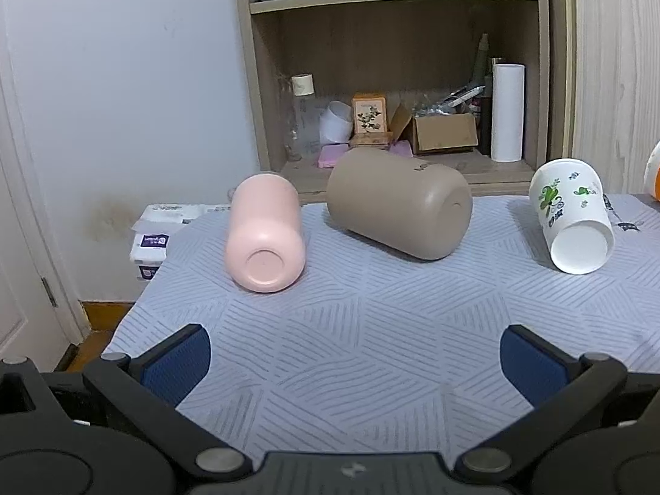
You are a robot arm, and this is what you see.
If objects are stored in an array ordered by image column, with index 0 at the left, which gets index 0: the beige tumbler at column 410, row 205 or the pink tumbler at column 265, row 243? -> the pink tumbler
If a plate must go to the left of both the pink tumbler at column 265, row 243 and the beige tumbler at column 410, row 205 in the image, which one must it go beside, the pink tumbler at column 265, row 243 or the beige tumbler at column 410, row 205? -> the pink tumbler
